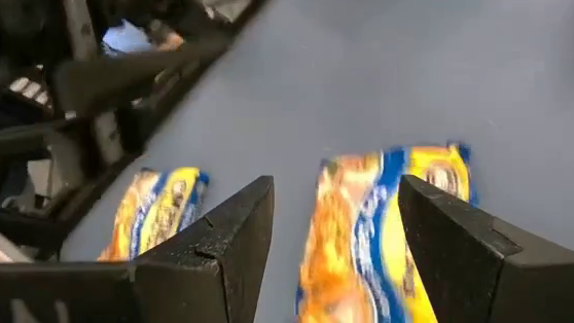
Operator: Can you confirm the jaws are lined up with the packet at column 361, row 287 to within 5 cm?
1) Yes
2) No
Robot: 2)
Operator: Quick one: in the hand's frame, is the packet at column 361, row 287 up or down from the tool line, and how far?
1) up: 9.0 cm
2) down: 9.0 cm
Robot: 2)
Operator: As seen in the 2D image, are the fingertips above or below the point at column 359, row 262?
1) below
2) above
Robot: 2)
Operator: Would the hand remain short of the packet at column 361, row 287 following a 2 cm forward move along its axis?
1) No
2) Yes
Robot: 2)
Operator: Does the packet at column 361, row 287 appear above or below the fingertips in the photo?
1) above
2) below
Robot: 2)
